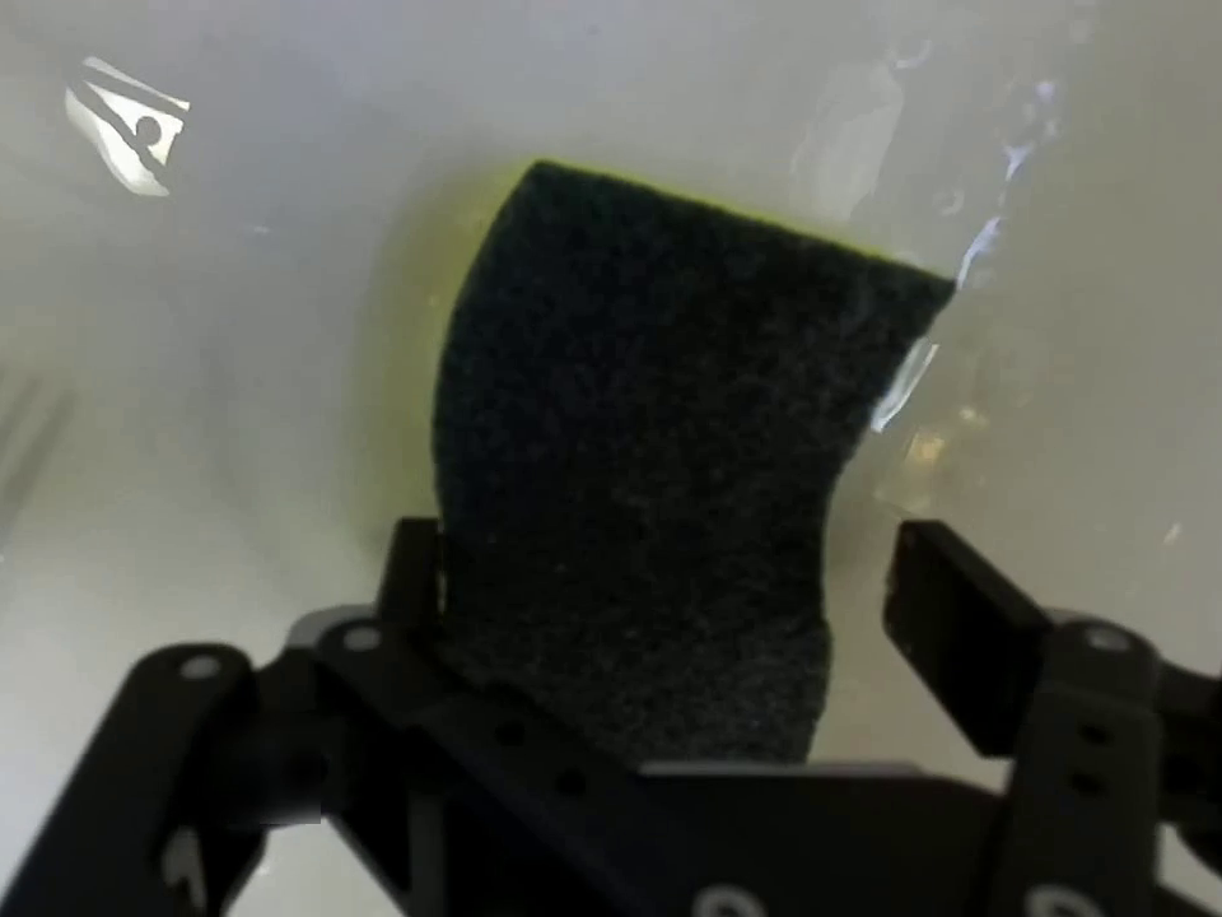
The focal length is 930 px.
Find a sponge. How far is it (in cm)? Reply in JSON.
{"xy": [679, 341], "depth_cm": 16.2}
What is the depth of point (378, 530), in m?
0.173
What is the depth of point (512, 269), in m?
0.159
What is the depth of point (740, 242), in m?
0.157
